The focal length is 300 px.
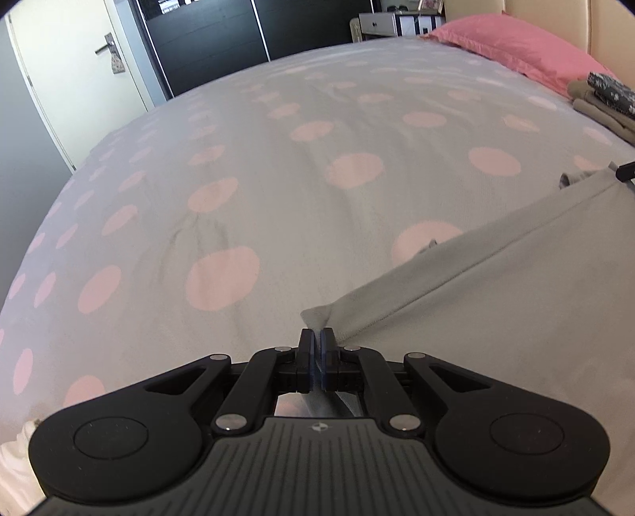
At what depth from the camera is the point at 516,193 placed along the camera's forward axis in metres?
0.259

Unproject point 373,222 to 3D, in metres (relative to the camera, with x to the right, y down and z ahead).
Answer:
(0.048, -0.040, 0.262)

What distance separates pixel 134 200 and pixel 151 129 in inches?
19.01

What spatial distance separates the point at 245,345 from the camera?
202 mm

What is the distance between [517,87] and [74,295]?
0.952m

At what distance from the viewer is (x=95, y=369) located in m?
0.207

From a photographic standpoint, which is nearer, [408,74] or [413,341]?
[413,341]

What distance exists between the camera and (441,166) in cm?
30.8

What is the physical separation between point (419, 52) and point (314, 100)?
1.995 feet

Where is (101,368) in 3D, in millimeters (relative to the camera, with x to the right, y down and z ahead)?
(-200, 93, 206)

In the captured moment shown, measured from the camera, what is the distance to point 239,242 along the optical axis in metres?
0.278

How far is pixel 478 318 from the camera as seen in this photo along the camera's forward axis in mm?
169

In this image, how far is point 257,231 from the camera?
28.4 centimetres

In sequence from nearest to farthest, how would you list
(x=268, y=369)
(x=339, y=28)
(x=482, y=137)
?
(x=268, y=369) → (x=482, y=137) → (x=339, y=28)

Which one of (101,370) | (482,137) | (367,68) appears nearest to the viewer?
(101,370)

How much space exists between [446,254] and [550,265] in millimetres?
93

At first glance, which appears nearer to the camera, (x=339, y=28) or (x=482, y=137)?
(x=482, y=137)

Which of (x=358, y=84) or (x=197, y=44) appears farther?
(x=197, y=44)

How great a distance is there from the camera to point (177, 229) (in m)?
0.318

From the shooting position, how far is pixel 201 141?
0.507 m

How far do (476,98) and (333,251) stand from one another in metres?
0.485

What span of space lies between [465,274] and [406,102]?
0.420 metres

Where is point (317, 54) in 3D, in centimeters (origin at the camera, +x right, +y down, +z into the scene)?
(-0.9, -87.7, 100.0)
